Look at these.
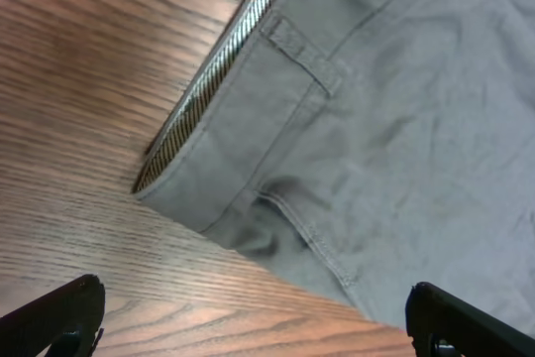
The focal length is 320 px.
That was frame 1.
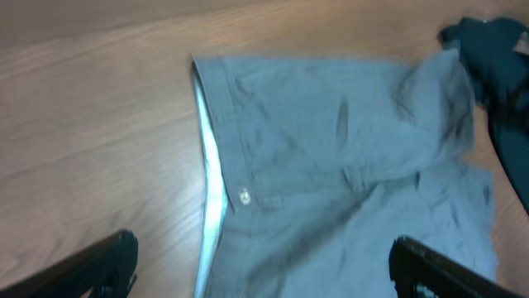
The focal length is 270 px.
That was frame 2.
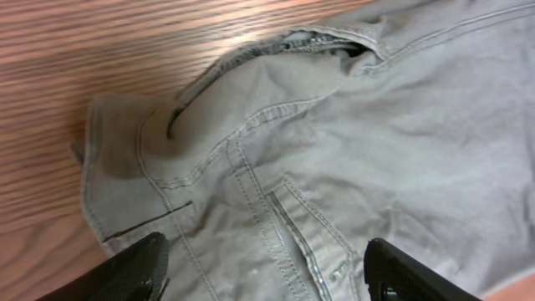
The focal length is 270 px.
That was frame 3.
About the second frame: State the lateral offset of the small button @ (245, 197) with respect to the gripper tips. Left by 2.8 cm.
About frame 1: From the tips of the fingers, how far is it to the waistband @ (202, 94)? 9.5 cm.
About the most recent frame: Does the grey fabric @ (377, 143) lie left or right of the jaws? Right.
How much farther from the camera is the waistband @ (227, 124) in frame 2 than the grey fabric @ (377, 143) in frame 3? 18.3 cm.
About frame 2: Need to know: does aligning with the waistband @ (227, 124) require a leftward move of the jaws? Yes.
